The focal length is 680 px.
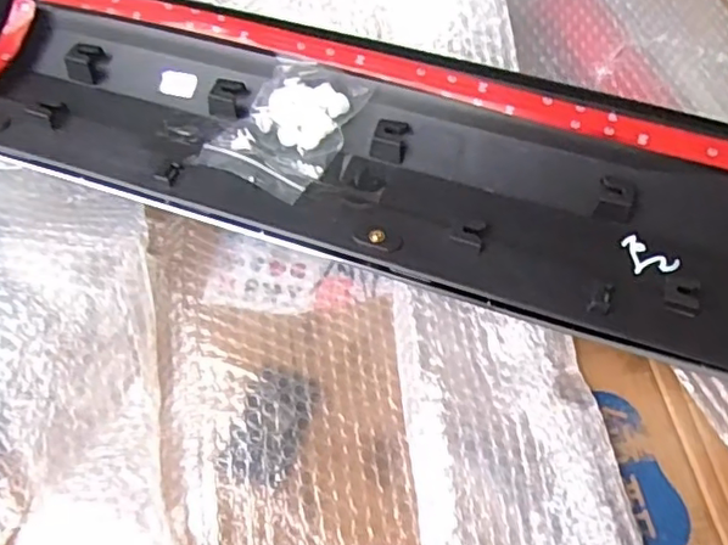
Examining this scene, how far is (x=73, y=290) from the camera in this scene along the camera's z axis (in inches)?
15.96

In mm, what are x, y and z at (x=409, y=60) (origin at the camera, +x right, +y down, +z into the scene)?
(31, -145, 462)

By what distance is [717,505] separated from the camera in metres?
0.405

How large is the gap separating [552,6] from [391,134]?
18.3cm

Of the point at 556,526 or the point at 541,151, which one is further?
the point at 541,151

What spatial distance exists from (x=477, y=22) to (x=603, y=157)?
130 millimetres

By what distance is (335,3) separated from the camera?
20.22 inches

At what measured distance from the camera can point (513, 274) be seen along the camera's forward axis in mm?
427

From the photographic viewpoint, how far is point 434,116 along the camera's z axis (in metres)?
0.461

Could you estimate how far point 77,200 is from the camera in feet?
1.459

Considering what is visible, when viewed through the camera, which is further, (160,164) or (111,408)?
(160,164)

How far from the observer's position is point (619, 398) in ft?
1.433

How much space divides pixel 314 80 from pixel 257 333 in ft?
0.595

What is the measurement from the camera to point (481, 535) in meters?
0.373

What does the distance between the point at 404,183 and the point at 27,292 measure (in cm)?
24.4

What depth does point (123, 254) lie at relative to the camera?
0.422 metres

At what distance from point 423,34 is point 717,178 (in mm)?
220

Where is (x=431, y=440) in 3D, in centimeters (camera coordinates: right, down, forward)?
(3.9, 9.9, 39.7)

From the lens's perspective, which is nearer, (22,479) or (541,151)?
(22,479)

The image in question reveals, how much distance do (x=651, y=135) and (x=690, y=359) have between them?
14.3 centimetres

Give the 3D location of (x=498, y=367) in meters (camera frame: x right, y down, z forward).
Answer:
(0.083, 0.059, 0.421)
